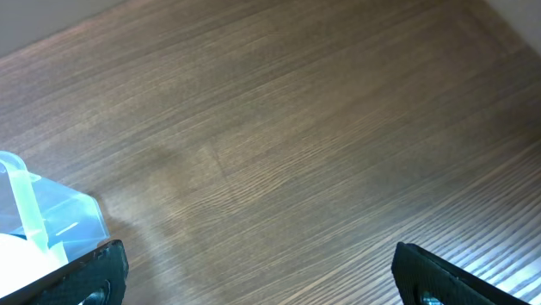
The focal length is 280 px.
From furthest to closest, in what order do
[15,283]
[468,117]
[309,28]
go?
[309,28] > [468,117] > [15,283]

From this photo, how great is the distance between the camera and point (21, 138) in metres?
0.39

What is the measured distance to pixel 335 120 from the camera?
0.39 meters

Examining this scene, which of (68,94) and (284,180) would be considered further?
(68,94)

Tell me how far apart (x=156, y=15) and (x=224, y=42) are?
0.13 m

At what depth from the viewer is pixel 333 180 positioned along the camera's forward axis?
0.36 m

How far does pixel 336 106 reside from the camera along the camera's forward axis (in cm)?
39.5

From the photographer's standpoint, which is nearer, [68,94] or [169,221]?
[169,221]

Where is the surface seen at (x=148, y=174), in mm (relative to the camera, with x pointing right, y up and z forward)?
(-165, -30, 374)

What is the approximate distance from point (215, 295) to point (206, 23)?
1.294 feet

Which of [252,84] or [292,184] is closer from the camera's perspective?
[292,184]

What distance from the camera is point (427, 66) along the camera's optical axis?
0.41 m

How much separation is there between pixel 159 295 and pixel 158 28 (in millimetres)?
391

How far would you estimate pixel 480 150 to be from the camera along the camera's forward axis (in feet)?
1.22

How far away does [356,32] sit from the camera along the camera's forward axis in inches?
16.91

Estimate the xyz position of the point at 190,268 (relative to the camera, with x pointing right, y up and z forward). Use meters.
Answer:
(-0.098, -0.142, 0.339)

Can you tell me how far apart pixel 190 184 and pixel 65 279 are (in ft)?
1.01

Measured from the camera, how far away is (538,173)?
1.180 feet

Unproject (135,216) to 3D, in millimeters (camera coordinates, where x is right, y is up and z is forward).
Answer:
(-176, -83, 359)

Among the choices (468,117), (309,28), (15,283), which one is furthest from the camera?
(309,28)

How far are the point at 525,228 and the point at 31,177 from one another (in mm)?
544

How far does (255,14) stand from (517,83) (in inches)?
15.64

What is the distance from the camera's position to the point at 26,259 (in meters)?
0.28
